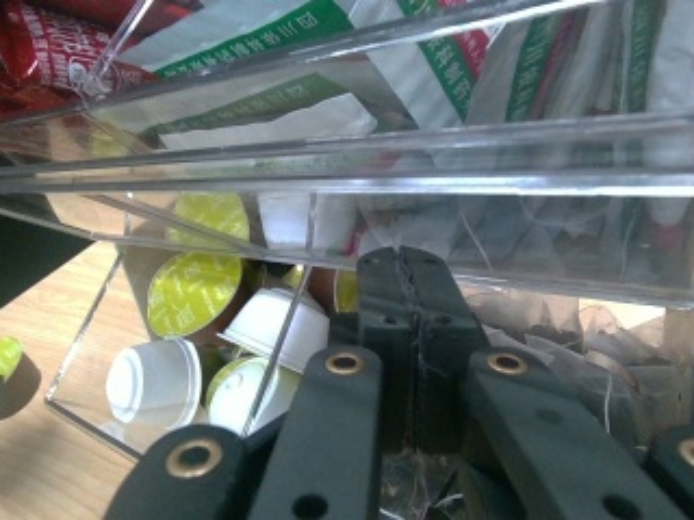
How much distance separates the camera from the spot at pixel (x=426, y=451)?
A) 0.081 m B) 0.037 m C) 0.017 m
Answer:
A) 0.081 m
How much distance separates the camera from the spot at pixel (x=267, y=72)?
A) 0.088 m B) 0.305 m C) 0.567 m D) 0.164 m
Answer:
A) 0.088 m
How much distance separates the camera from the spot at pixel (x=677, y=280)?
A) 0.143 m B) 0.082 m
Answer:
B) 0.082 m
